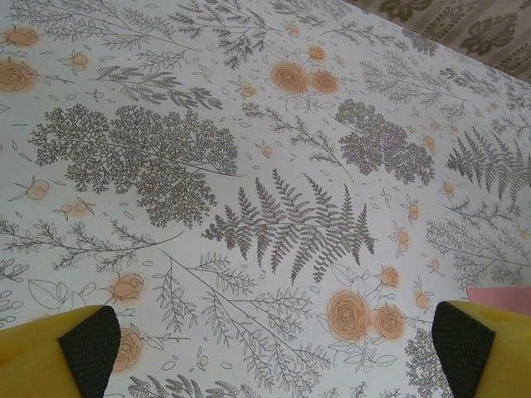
Identify whether the sheet at 500,296 is left or right of the gripper in the image.
right
How far in the gripper's pointing direction does the sheet at 500,296 lie beyond the fingertips (centimeters)? A rough figure will do.
~19 centimeters
